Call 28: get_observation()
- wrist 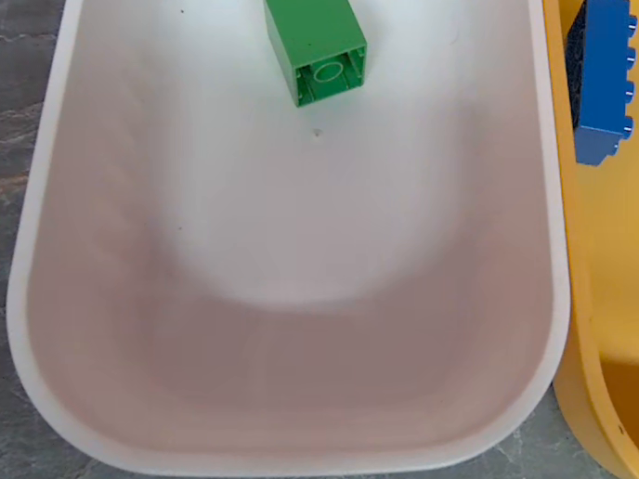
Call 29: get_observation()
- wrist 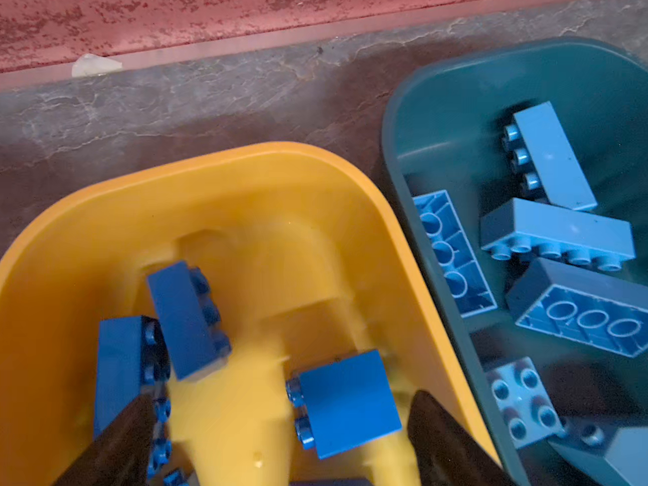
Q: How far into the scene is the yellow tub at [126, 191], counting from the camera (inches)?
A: 5.3
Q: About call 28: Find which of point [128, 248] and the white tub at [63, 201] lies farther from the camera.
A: point [128, 248]
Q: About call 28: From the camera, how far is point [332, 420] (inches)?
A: 9.0
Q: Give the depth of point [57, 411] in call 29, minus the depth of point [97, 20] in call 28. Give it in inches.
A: -3.8
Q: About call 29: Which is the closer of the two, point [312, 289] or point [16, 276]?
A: point [16, 276]
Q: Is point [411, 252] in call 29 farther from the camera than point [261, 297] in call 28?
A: No.
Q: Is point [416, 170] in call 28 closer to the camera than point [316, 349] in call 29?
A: No.
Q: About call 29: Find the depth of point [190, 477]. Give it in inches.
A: 6.0
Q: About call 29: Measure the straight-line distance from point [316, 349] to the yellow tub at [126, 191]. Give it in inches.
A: 4.7
